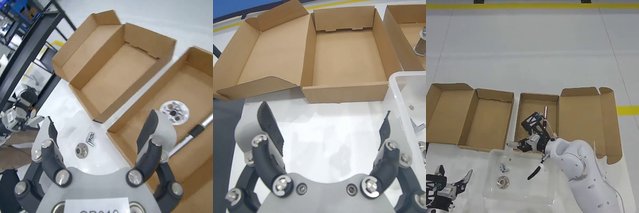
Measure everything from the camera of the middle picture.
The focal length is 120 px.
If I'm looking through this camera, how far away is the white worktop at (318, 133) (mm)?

268 millimeters.

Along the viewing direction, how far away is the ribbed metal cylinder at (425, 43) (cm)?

30.7 centimeters.

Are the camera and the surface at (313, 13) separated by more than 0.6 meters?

No.

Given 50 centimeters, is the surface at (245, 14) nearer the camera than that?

No.

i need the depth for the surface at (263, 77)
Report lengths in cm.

31.2 centimeters.

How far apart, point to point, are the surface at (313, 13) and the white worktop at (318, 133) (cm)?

38.4 centimeters.

